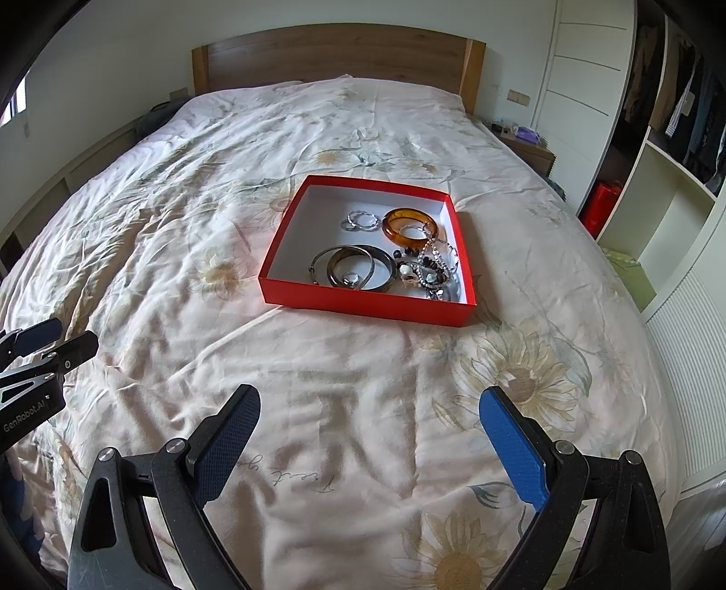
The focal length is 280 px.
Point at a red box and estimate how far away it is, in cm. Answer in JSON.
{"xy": [363, 300], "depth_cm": 25.0}
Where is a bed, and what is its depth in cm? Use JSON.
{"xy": [317, 408], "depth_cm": 20.6}
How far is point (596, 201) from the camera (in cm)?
105.1
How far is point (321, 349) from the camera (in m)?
0.24
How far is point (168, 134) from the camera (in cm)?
81.3
